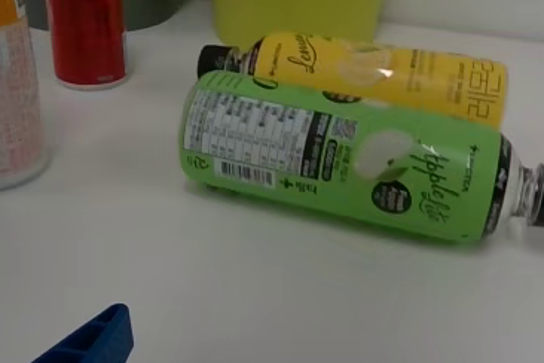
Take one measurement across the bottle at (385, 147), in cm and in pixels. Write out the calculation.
Actual size ≈ 5.9 cm
Opposite edges: (370, 220), (394, 105)
Size in pixels = √((394 − 370)² + (220 − 105)²) = 117 px
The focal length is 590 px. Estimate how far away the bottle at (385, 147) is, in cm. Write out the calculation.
Depth = focal length × actual size / size in pixels = 590 × 5.9 / 117 = 29.8 cm
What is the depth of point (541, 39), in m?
0.68
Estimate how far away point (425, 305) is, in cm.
26.4
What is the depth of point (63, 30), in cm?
40.3
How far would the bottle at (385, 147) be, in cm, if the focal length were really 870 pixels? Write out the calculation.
Depth = focal length × actual size / size in pixels = 870 × 5.9 / 117 = 43.9 cm
